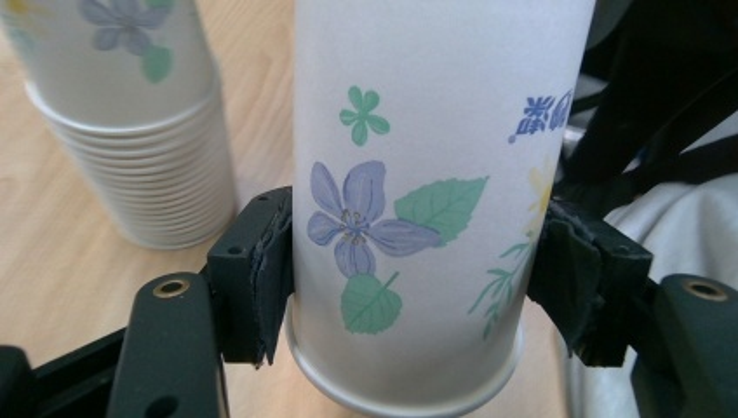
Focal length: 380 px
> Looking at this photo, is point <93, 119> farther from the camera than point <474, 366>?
Yes.
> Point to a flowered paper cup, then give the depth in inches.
<418, 199>, 2.6 inches
